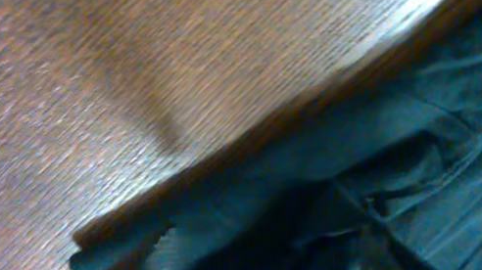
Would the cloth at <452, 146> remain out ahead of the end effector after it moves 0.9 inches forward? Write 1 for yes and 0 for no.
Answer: 1
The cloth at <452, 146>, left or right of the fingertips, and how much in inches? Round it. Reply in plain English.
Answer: Probably 3 inches to the right.
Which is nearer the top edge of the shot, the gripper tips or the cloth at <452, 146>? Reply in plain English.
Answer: The cloth at <452, 146> is closer to the top edge than the gripper tips.
